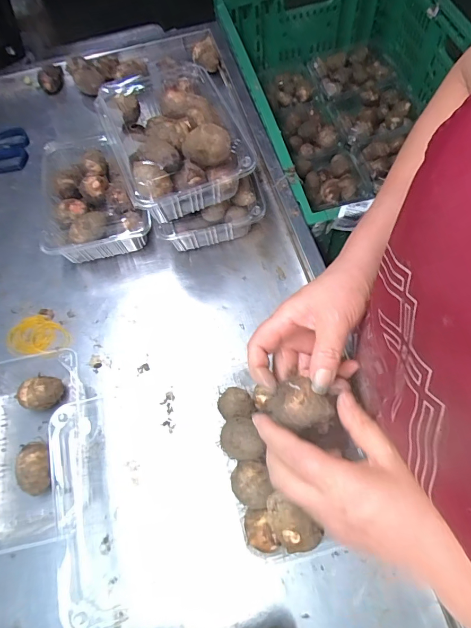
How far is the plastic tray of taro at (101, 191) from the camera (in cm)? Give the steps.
Edges: (93, 136), (93, 261)
True size ≈ 16.4 cm
Size in pixels = 261 - 136 = 125 px
Focal length ≈ 370 px
Depth = focal length × true size / size in pixels = 370 × 16.4 / 125 = 48.5 cm
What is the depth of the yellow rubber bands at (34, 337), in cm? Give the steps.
Edges: (7, 346), (65, 328)
True size ≈ 7.2 cm
Size in pixels = √((65 - 7)² + (346 - 328)²) = 61 px
Depth = focal length × true size / size in pixels = 370 × 7.2 / 61 = 43.7 cm
